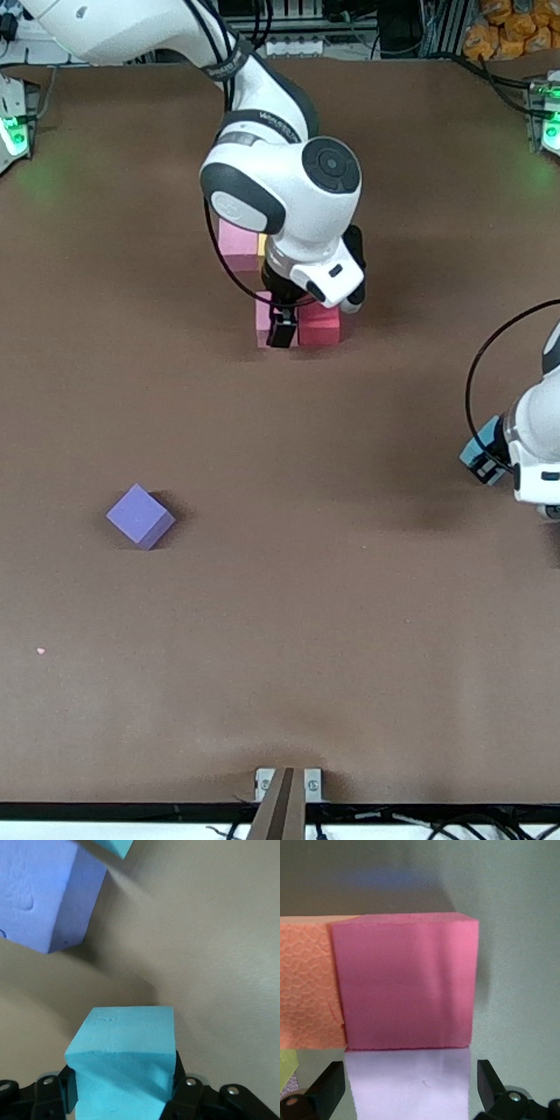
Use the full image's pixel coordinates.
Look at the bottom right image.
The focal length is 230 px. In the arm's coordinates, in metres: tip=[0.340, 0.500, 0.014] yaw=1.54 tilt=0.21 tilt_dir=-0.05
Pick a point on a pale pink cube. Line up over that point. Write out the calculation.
Pale pink cube: at (406, 1085)
Where the gripper would land: (411, 1063)
Error right in the picture ≈ 0.000 m
Error up in the picture ≈ 0.021 m (measured parallel to the ground, though from here the point appears below the landing spot)
Picture right, in the arm's axes = (cos(yaw), sin(yaw)) = (cos(1.54), sin(1.54)) = (0.031, 1.000)
Picture up, in the arm's axes = (-sin(yaw), cos(yaw)) = (-1.000, 0.031)
Move = error right × picture right + error up × picture up = 0.000 × (0.031, 1.000) + 0.021 × (-1.000, 0.031) = (-0.021, 0.001) m
Target = tip + move = (0.340, 0.500) + (-0.021, 0.001) = (0.319, 0.501) m
Length of the move = √((-0.021)² + 0.001²) = 0.021 m
Lined up before moving (within 0.02 m)? 0.021 ≥ 0.02, so no
